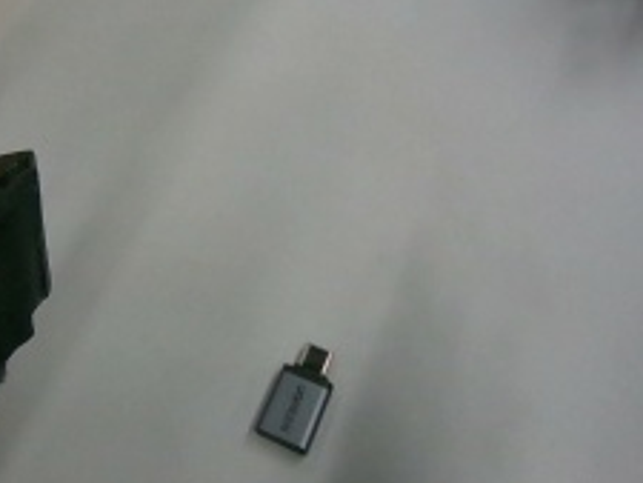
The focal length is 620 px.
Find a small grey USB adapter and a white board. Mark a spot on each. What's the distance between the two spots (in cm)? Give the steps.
Small grey USB adapter: at (295, 401), depth ≈ 15.9 cm
White board: at (427, 27), depth ≈ 25.5 cm
Offset in the image plane ≈ 12.8 cm
Depth offset = 25.5 − 15.9 = 9.6 cm
Total distance = √(offset in the image plane² + depth offset²) = √(12.8² + 9.6²) = 16.0 cm
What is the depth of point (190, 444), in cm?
15.8
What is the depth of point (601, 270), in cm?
19.0
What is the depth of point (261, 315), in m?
0.18
